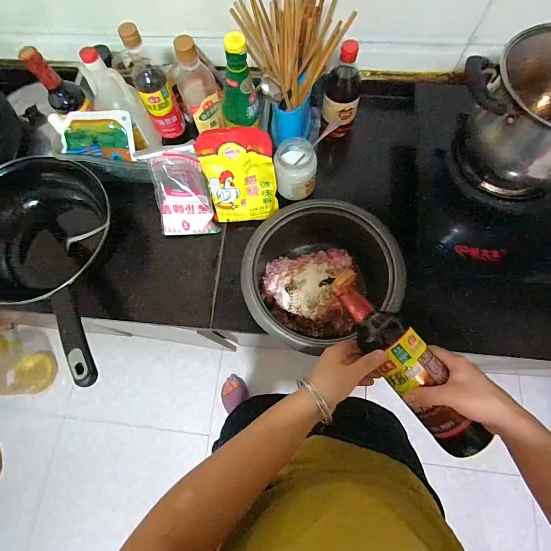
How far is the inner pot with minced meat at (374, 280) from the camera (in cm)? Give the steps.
Edge pixels: (240, 276), (406, 276)
Real size ≈ 29.6 cm
Apparent size = 406 - 240 = 166 px
Focal length ≈ 320 px
Distance = focal length * real size / apparent size = 320 * 29.6 / 166 = 57.1 cm
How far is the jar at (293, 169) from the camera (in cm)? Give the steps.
Edge pixels: (295, 137), (295, 201)
Real size ≈ 12.4 cm
Apparent size = 201 - 137 = 64 px
Distance = focal length * real size / apparent size = 320 * 12.4 / 64 = 62.0 cm
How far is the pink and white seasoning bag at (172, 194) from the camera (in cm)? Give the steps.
Edge pixels: (163, 147), (195, 234)
Real size ≈ 18.3 cm
Apparent size = sqrt((195 - 163)^2 + (234 - 147)^2) = 93 px
Distance = focal length * real size / apparent size = 320 * 18.3 / 93 = 63.0 cm
